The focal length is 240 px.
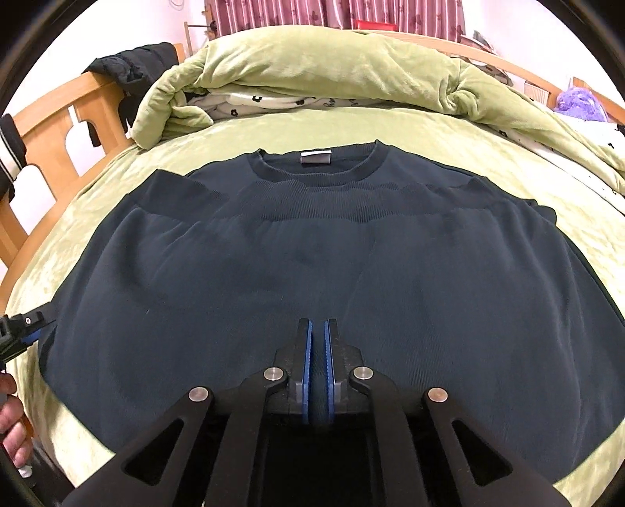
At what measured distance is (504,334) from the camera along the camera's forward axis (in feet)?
0.341

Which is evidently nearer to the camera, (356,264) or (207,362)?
(207,362)

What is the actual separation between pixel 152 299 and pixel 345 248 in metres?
0.134

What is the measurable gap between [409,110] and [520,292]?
0.489 meters

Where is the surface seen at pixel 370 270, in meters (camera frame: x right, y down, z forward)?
(0.032, 0.003, 0.143)

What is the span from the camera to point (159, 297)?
134 millimetres

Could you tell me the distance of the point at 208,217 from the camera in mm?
195

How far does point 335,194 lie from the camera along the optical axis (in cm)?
19.8

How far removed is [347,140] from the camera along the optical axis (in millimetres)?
337

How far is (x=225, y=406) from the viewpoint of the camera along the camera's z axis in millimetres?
63

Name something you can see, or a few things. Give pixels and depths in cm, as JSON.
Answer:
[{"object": "sweater", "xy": [313, 250], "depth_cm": 15.6}]

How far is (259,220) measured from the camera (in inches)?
7.09

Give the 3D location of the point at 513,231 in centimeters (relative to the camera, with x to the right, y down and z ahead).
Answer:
(16.9, -3.0, 15.6)

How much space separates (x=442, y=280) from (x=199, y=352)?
14.6 centimetres

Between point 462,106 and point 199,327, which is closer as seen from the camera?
point 199,327

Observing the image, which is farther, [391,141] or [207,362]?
[391,141]

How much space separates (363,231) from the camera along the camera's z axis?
164 millimetres

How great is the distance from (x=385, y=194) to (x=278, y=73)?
0.451 m
